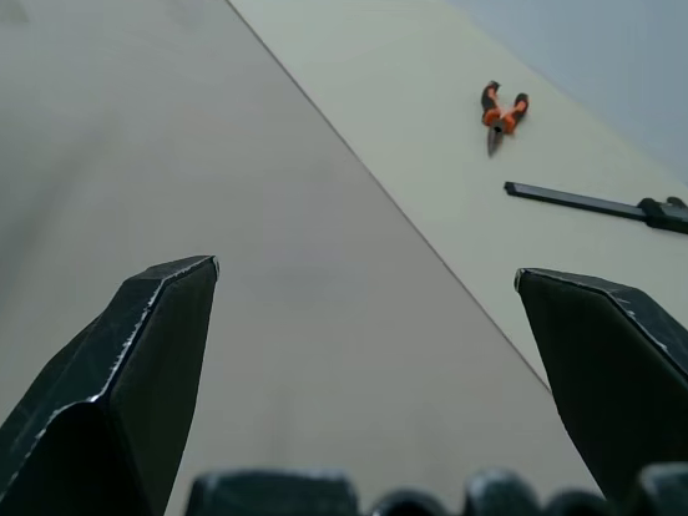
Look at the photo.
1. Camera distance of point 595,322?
7.8 centimeters
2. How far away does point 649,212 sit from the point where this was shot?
48.6 centimeters
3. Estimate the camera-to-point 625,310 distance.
7.2 centimeters
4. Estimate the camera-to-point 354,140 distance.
46.1 centimeters
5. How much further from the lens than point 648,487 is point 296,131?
39.3 centimeters
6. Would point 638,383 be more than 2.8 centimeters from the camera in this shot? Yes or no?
yes
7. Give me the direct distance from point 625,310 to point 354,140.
40.7 centimeters
